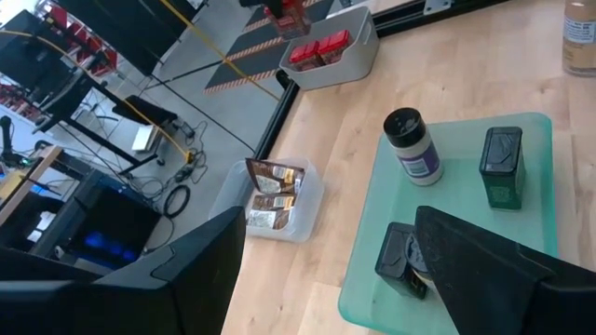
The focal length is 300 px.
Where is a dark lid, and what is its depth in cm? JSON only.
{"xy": [404, 127], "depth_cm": 34.2}
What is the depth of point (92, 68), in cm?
265.3
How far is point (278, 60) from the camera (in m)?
2.85
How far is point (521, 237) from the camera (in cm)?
31.9
